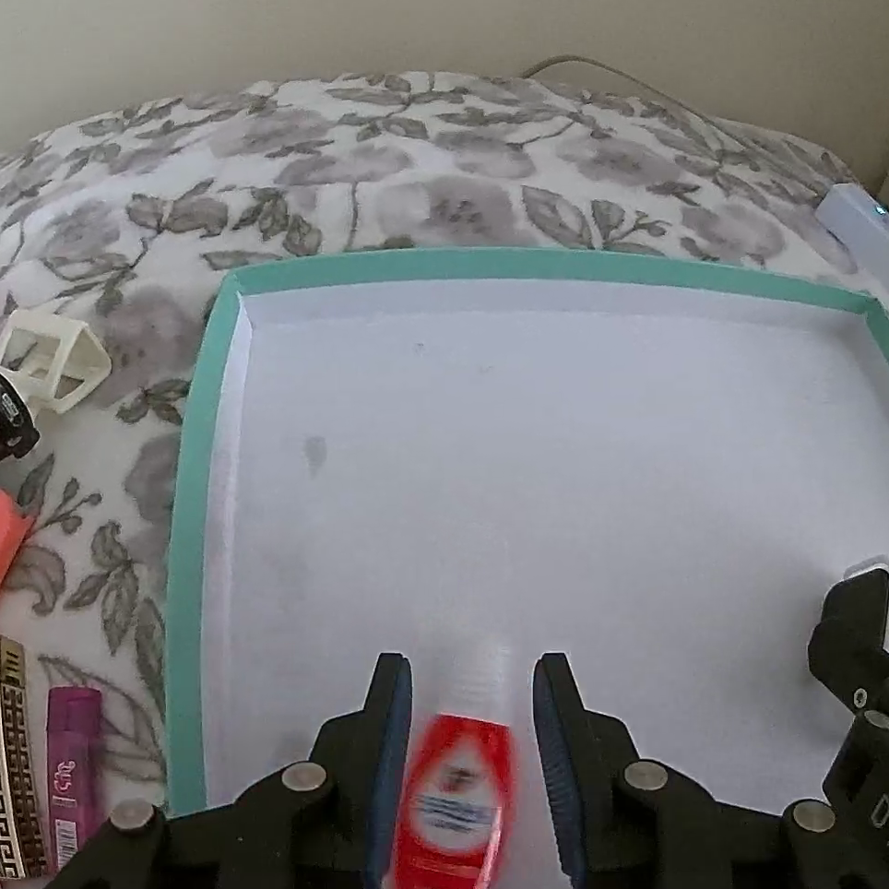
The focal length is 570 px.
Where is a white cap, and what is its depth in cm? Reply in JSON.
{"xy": [480, 680], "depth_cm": 13.9}
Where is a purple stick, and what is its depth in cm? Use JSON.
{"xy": [69, 755], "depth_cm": 12.9}
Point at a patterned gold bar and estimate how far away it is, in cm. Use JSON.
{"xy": [2, 755], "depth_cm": 12.0}
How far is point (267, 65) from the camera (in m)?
0.306
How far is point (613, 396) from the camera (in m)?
0.198
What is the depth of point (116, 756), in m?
0.139
